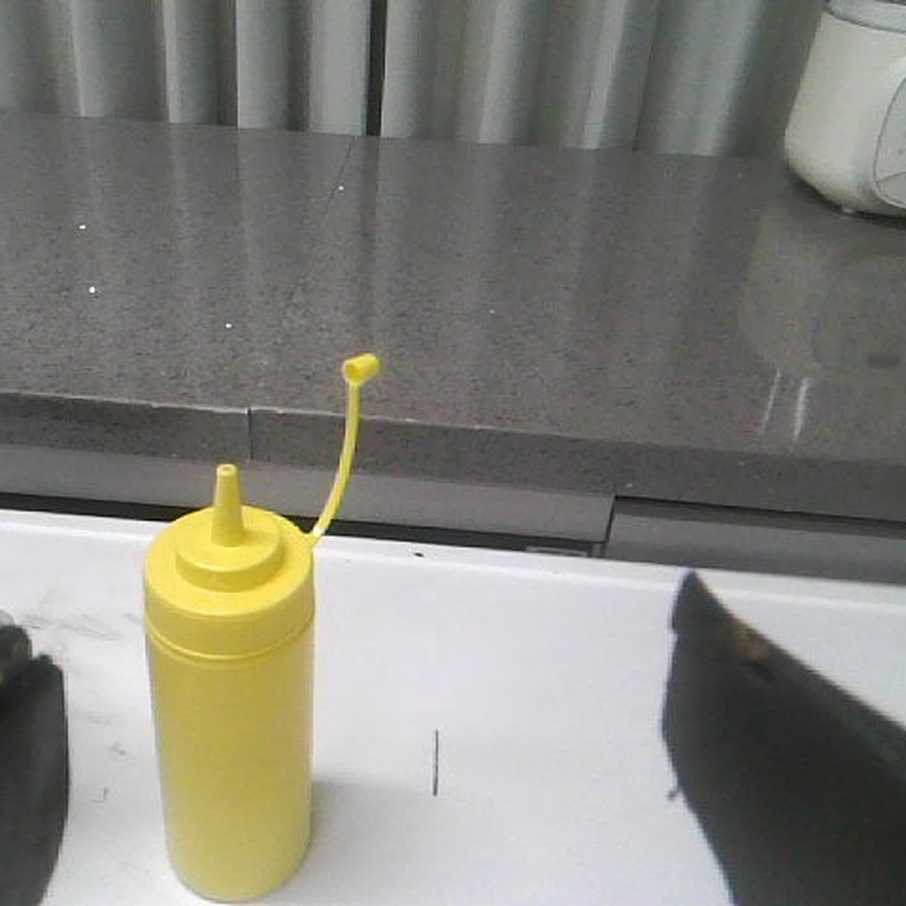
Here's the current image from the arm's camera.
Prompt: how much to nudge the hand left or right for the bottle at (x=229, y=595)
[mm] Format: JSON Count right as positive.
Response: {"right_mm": -41}

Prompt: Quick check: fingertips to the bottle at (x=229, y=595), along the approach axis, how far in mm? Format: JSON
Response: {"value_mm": 175}

